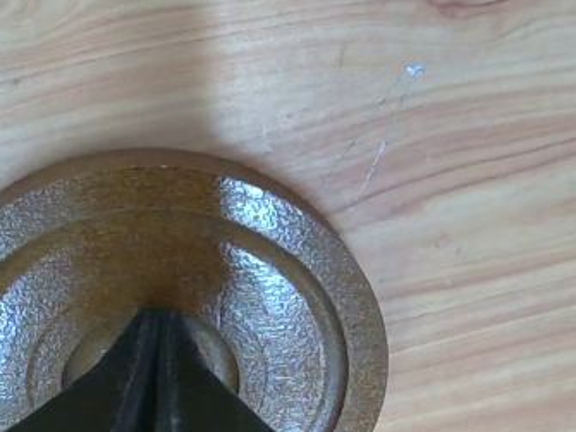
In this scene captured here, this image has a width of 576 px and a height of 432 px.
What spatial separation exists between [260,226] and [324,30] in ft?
0.134

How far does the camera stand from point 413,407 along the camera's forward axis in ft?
0.583

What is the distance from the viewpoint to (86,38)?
127 millimetres

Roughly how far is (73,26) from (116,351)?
0.062 meters

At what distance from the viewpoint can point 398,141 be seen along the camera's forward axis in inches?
5.84

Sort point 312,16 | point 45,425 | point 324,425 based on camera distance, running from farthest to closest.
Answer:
point 324,425, point 312,16, point 45,425

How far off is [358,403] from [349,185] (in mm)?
52

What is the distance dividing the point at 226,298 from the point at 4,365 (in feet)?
0.167

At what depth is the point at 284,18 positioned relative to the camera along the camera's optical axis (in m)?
0.134

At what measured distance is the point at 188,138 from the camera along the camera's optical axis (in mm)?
138

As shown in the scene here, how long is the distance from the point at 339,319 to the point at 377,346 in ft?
0.039

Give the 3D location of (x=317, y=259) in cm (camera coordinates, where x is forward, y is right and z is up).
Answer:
(14.2, 0.6, -0.9)

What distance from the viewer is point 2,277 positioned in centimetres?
13.1

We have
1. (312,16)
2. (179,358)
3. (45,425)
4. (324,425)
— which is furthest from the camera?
(324,425)

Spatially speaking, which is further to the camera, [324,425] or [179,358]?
[324,425]

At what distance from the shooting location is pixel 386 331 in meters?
0.167

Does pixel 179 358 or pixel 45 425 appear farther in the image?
pixel 179 358

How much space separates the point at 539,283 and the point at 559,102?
44 mm

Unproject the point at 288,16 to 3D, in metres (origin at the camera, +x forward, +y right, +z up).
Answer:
(0.134, 0.000, 0.039)

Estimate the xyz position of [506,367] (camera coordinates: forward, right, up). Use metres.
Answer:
(0.178, 0.055, -0.039)

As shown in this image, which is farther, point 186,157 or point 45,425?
point 186,157

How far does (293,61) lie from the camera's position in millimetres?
137

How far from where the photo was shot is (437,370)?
0.572 feet
